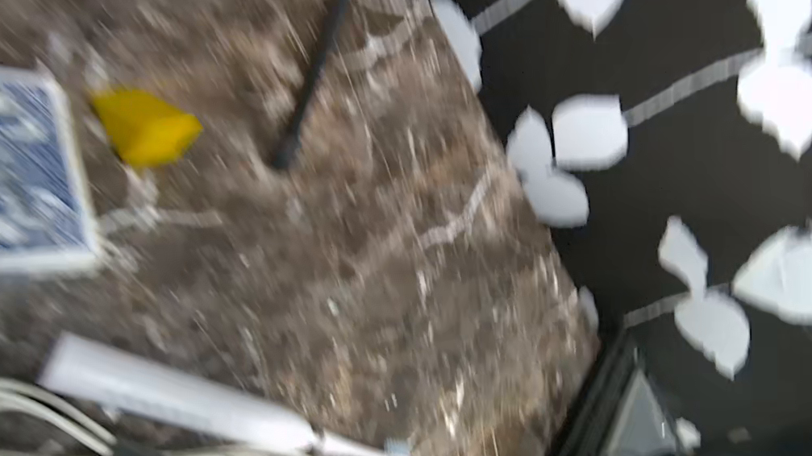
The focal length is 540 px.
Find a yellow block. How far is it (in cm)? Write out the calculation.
Position in the image: (147, 129)
Edges: (123, 160), (155, 97)
Size in pixels = sqrt((155 - 123)^2 + (160 - 97)^2) = 71 px
Real size ≈ 3.7 cm
Distance = focal length * real size / size in pixels = 540 * 3.7 / 71 = 28.1 cm
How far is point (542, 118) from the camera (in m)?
0.660
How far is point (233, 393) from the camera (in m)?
0.294
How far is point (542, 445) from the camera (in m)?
0.520
